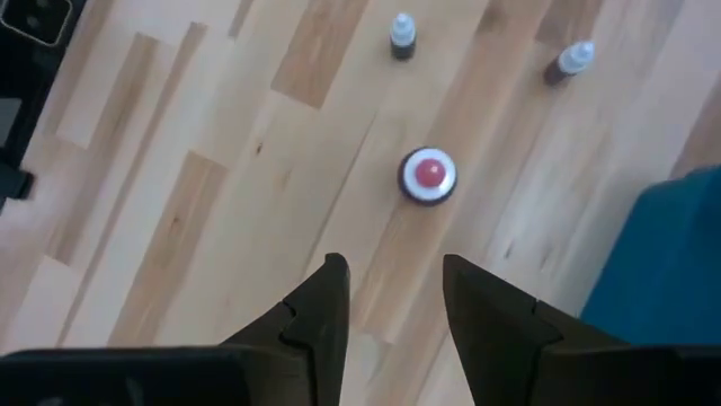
### Tell me the distance from the camera to the spot at (675, 85). Use a full sentence.
Seen from the camera, the spot at (675, 85) lies at a depth of 10.7 inches.

### Say which is nearer to the lens: the spot at (303, 326) or the spot at (61, 228). Use a full sentence.
From the camera's viewpoint, the closer of the spot at (303, 326) and the spot at (61, 228) is the spot at (303, 326).

### Please report the distance between the lens and the spot at (103, 244). Use a full sentence.
In this image, the depth of the spot at (103, 244) is roughly 12.3 inches.

### What's the depth to the spot at (701, 32)? Use a full sentence.
The spot at (701, 32) appears at a camera distance of 10.6 inches.

### Estimate the camera's range to the spot at (487, 252). Use a full sentence.
Measured from the camera, the spot at (487, 252) is 11.1 inches away.

